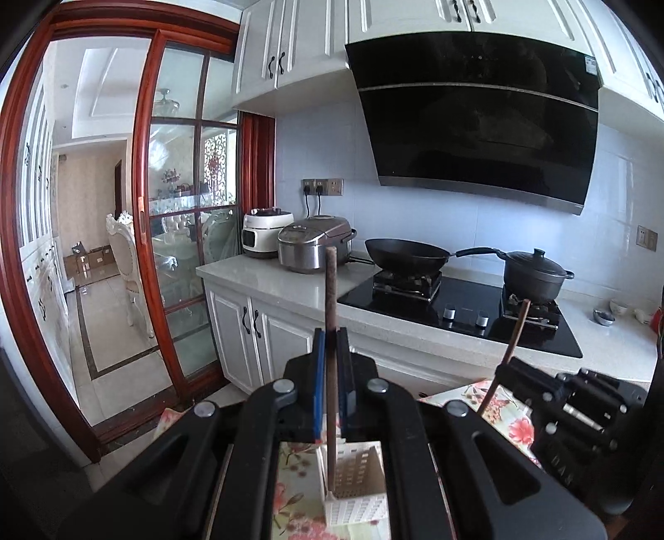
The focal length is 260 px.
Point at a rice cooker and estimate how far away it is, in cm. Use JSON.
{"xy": [261, 225], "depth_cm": 121.9}
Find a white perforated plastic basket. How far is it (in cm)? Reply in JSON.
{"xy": [363, 480], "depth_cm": 30.0}
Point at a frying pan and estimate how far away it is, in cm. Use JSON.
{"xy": [404, 257], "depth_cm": 76.1}
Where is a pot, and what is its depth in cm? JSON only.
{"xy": [531, 276], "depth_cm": 59.0}
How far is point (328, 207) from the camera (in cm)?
134.9
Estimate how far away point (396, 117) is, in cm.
80.2
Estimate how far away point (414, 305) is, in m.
0.779
